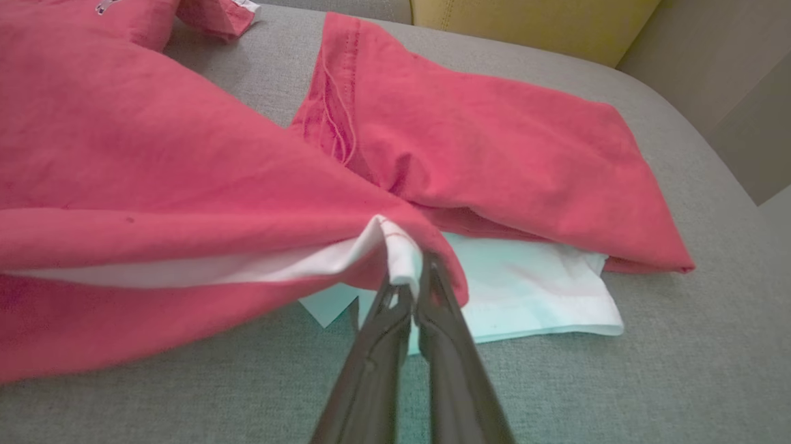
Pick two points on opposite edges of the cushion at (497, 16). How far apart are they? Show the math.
Real span ≈ 33.3 cm
Edges: (412, 16), (650, 16)
Apparent span = 650 - 412 = 238 px
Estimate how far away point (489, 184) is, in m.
0.151
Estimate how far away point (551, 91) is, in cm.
20.8
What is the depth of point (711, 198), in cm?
26.3
